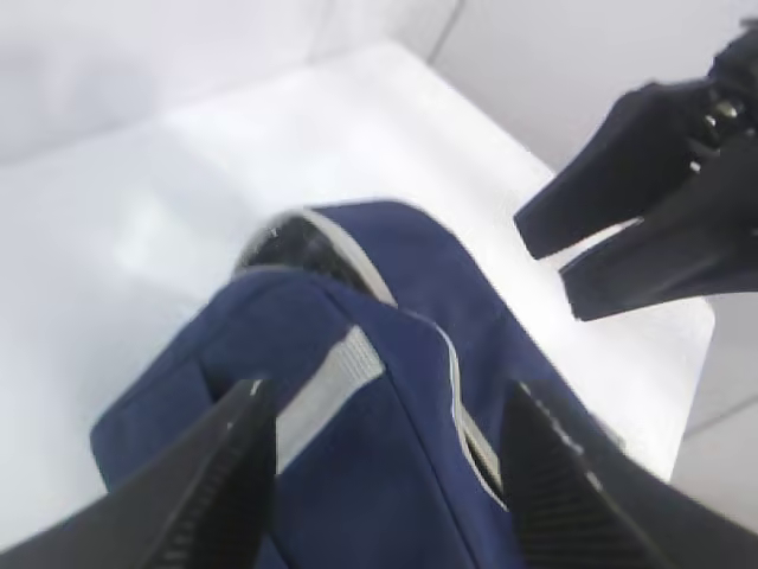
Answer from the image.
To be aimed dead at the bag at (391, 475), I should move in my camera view down.
